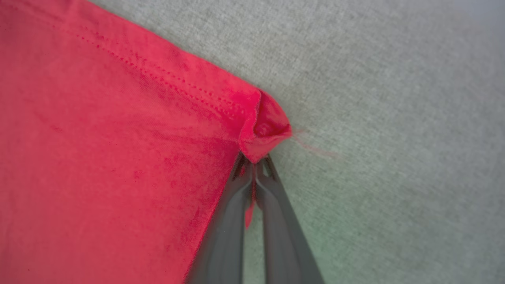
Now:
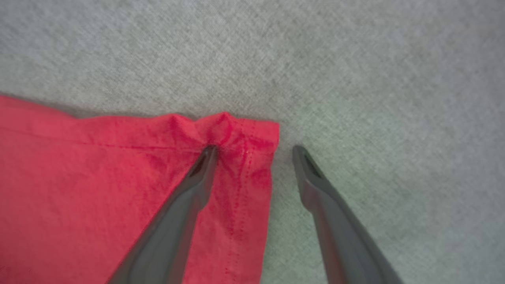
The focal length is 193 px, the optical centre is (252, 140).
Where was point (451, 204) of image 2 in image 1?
out of view
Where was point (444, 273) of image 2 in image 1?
out of view
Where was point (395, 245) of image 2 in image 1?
out of view
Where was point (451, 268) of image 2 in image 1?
out of view
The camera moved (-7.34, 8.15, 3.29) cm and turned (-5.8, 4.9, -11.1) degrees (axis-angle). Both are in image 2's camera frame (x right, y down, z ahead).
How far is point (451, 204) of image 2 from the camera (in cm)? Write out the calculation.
Same point in image 1: out of view, so can't triangulate
Depth ~ 9.2 cm
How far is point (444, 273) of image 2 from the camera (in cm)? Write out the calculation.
Same point in image 1: out of view, so can't triangulate
Depth ~ 11.3 cm
